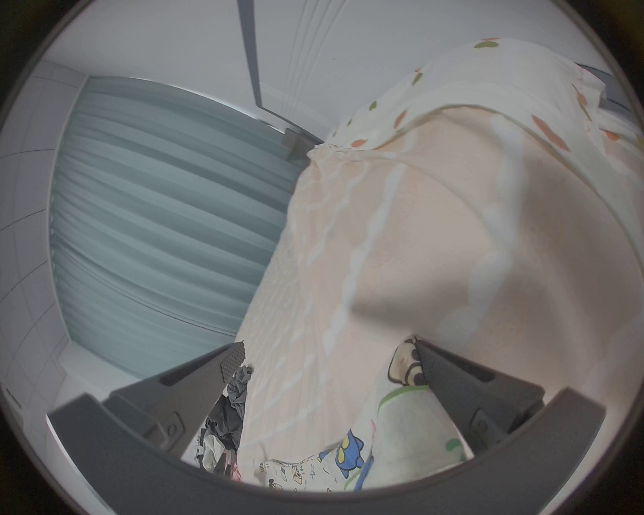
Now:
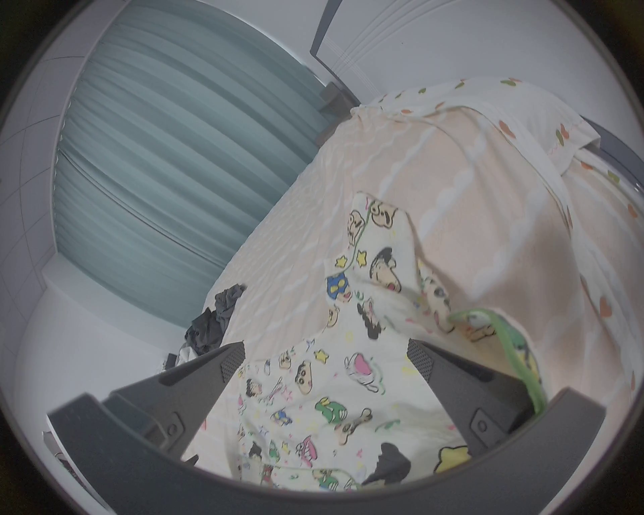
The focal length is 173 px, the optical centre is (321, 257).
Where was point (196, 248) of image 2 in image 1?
[203, 323]
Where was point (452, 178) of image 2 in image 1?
[467, 288]
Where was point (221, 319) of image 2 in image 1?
[236, 405]
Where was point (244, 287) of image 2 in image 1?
[250, 369]
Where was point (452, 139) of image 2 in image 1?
[447, 185]
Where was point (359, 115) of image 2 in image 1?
[314, 160]
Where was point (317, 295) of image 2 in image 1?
[314, 406]
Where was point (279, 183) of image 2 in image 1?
[268, 243]
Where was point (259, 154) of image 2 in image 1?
[240, 219]
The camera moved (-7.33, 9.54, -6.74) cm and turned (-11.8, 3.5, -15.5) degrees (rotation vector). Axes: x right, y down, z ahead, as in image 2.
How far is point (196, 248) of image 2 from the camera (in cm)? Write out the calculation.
Match in image 1: (203, 323)
Lens distortion: too large to triangulate
Estimated depth ≈ 141.2 cm
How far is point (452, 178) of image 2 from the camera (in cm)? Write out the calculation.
Match in image 1: (467, 288)
Lens distortion: too large to triangulate
Estimated depth ≈ 13.8 cm
